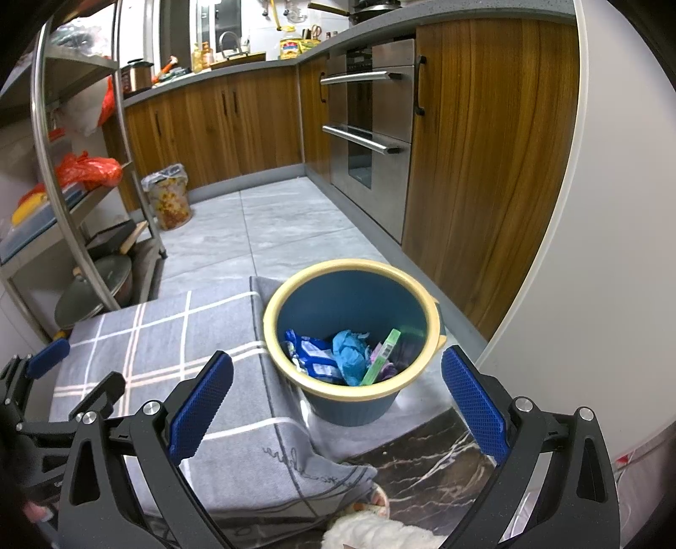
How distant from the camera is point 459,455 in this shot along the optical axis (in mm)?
410

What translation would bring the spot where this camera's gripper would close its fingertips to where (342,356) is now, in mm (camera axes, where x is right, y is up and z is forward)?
(5, -108, 343)

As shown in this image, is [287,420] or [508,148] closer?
[287,420]

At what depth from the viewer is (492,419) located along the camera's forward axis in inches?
2.51

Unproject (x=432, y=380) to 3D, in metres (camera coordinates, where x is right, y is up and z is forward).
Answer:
(0.222, -0.242, 0.560)

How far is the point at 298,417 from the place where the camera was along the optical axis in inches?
13.36

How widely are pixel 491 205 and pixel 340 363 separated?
0.408 meters

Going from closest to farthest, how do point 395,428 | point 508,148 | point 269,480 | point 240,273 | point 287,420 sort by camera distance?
1. point 269,480
2. point 287,420
3. point 508,148
4. point 395,428
5. point 240,273

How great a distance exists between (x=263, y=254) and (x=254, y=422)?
2.506 ft

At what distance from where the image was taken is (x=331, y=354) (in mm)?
483

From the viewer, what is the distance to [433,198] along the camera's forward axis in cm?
57.2

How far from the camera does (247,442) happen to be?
25.8 centimetres

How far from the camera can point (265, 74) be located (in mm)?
1098

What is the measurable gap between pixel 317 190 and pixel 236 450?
1.380m

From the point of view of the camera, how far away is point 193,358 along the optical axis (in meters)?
0.353

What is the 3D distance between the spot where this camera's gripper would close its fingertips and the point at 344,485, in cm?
24.6

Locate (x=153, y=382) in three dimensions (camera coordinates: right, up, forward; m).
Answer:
(-0.295, -0.166, 0.313)

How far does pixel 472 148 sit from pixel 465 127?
45 millimetres

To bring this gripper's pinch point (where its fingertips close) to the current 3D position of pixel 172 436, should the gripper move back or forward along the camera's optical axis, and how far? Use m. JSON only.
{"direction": "back", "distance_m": 0.073}

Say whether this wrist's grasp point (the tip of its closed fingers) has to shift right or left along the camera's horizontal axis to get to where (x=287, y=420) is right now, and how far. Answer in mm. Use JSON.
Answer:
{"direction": "left", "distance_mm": 67}

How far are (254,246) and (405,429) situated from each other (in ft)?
2.784

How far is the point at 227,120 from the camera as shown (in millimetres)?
1189

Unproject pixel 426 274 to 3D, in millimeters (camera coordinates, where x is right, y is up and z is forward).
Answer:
(242, 12, 693)

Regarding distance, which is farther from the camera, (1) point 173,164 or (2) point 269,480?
(1) point 173,164

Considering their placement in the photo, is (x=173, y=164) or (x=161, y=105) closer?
(x=161, y=105)

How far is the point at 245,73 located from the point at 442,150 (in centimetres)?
128.1

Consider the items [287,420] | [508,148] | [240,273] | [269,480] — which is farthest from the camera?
[240,273]
